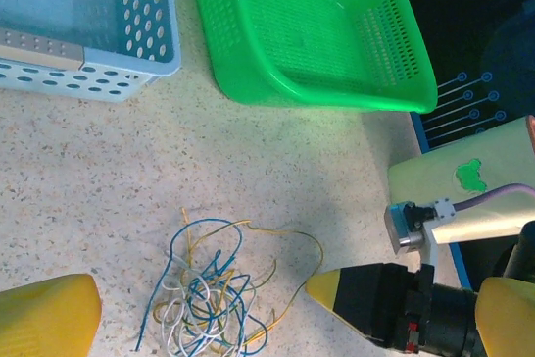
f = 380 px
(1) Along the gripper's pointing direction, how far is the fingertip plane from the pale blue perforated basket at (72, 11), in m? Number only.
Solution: 0.257
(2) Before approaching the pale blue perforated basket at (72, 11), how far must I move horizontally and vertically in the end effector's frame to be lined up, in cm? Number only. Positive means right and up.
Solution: -17.6, 3.9
